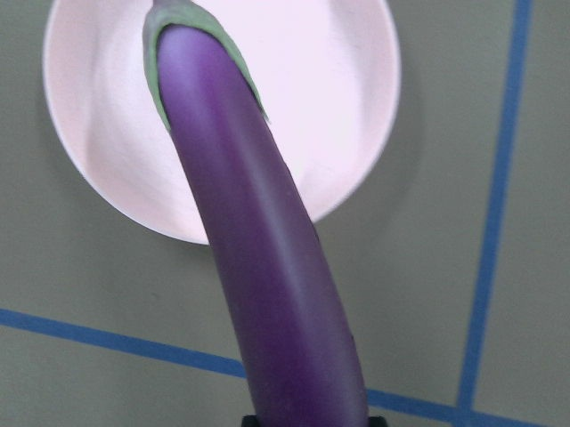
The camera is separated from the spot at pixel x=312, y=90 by 24 centimeters.
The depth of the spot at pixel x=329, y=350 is 9 centimeters.
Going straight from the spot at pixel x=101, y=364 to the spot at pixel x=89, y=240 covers 8 centimeters.
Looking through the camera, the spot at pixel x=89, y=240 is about 25 centimeters away.
